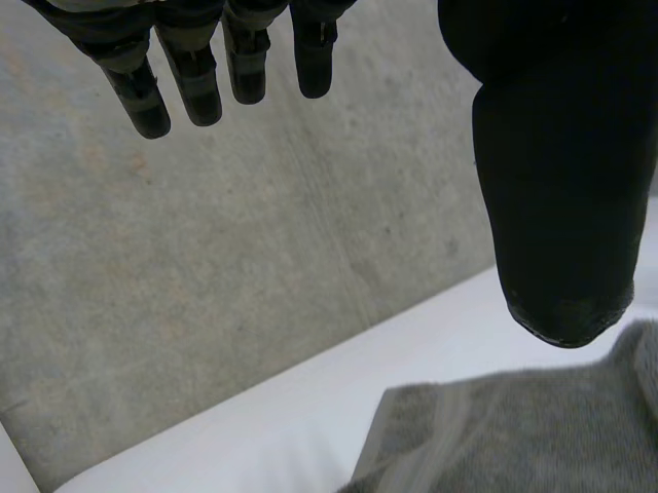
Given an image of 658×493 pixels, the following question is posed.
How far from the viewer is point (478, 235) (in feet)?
2.598

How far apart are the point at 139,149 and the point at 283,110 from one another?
23.8 cm

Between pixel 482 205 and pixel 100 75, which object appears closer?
pixel 100 75

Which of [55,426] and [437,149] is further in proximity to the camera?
[437,149]

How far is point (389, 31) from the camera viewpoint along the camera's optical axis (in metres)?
0.724

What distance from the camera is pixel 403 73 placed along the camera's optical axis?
735 mm

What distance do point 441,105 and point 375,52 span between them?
156 millimetres

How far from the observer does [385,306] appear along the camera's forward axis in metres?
0.744

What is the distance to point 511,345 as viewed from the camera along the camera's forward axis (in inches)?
19.41

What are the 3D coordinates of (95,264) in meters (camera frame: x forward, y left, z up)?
(0.612, 0.358, -0.022)

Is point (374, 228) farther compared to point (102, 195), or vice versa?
point (374, 228)

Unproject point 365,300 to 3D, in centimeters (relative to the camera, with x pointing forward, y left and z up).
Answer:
(73.3, -6.4, -9.2)

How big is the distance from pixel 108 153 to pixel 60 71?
13.3cm

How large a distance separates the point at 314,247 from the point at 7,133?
0.482 meters

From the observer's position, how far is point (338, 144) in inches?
27.85

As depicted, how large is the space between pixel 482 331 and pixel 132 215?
54.9cm

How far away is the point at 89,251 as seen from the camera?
0.609m

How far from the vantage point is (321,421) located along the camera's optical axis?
48.9 cm

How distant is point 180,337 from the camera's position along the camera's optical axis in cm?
64.9

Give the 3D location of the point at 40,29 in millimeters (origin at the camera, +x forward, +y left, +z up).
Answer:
(580, 419, 320)

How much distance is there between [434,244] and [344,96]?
31.8cm
